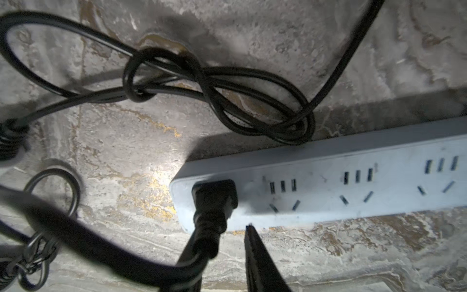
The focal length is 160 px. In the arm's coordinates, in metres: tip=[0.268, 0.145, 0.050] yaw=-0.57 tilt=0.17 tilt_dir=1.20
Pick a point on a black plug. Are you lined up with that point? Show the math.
Black plug: pixel (214, 199)
Spot straight below the gripper: (228, 214)
Error right in the image ≈ -0.009 m
Error up in the image ≈ 0.019 m
Image right, in the arm's axes = (cos(yaw), sin(yaw)) = (cos(-0.57), sin(-0.57)) = (0.842, -0.540)
Image up, in the arm's axes = (-sin(yaw), cos(yaw)) = (0.540, 0.842)
Move = error right × image right + error up × image up = -0.009 × (0.842, -0.540) + 0.019 × (0.540, 0.842) = (0.003, 0.021) m
Target = tip + move = (0.268, 0.145) + (0.003, 0.021) = (0.271, 0.166) m
Length of the move = √(0.003² + 0.021²) = 0.021 m
Lined up (within 0.02 m)? 0.021 ≥ 0.02, so no
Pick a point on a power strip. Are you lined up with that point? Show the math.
Power strip: pixel (353, 187)
Spot straight below the gripper: (228, 214)
Error right in the image ≈ 0.077 m
Error up in the image ≈ 0.023 m
Image right, in the arm's axes = (cos(yaw), sin(yaw)) = (cos(-0.57), sin(-0.57)) = (0.842, -0.540)
Image up, in the arm's axes = (-sin(yaw), cos(yaw)) = (0.540, 0.842)
Move = error right × image right + error up × image up = 0.077 × (0.842, -0.540) + 0.023 × (0.540, 0.842) = (0.077, -0.022) m
Target = tip + move = (0.268, 0.145) + (0.077, -0.022) = (0.345, 0.123) m
Length of the move = √(0.077² + (-0.022)²) = 0.080 m
Lined up (within 0.02 m)? 0.080 ≥ 0.02, so no
